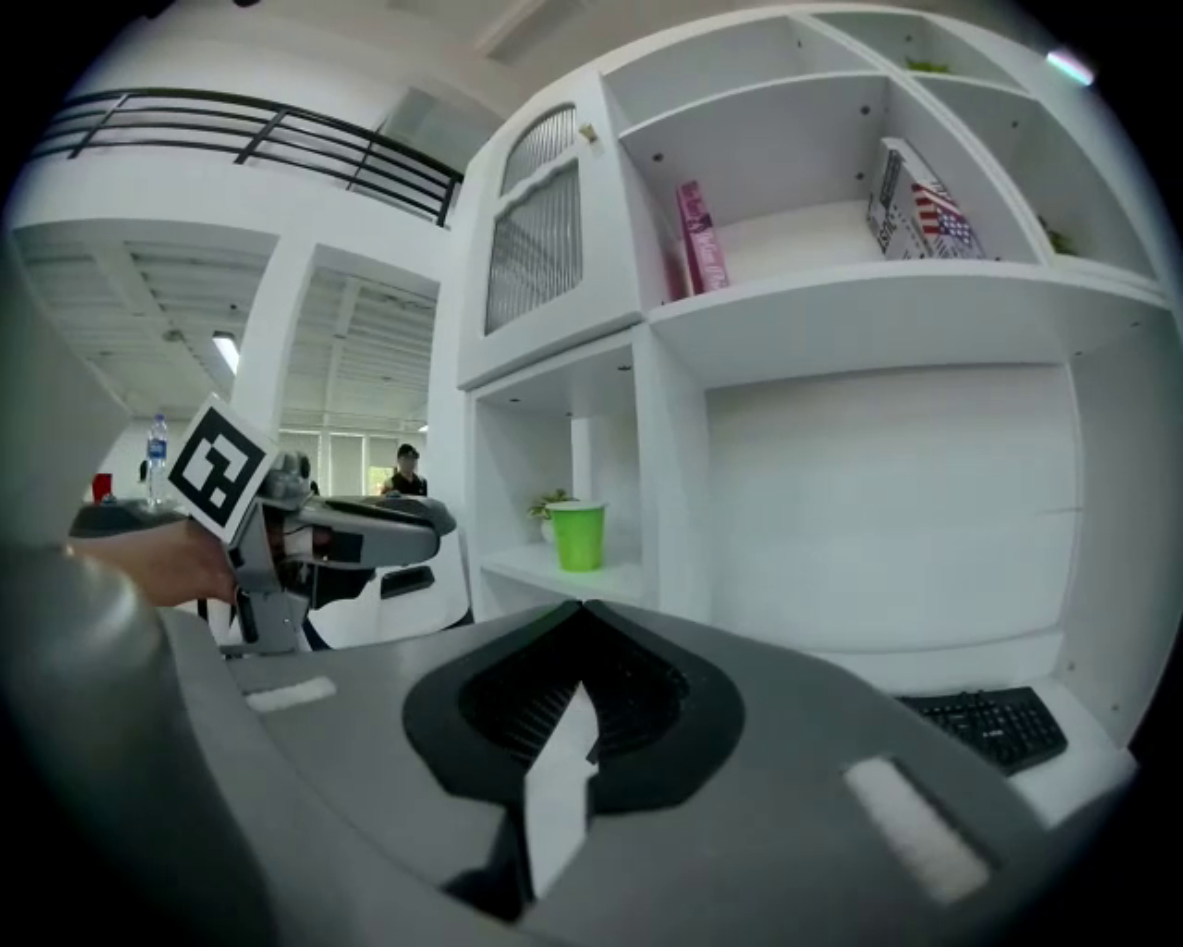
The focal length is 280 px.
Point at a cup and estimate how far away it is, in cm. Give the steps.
Pixel: (577, 535)
Opposite edges: (553, 536), (603, 536)
Apparent span = 603 − 553 = 50 px
Actual span ≈ 5.7 cm
Depth = focal length × actual span ÷ apparent span = 280 × 5.7 ÷ 50 = 31.9 cm
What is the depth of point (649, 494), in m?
0.227
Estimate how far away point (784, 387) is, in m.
0.368
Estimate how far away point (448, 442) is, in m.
1.109
